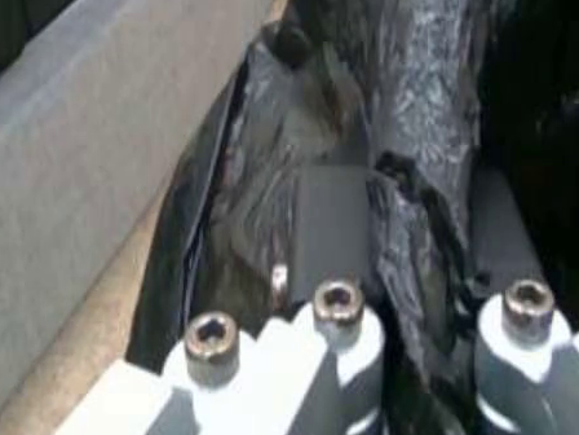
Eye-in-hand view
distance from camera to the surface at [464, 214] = 10.5 cm
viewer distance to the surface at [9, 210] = 49.5 cm
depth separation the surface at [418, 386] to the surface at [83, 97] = 45.6 cm
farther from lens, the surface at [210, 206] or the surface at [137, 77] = The surface at [137, 77]
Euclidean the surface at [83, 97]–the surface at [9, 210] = 9.8 cm
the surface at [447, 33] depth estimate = 11.3 cm
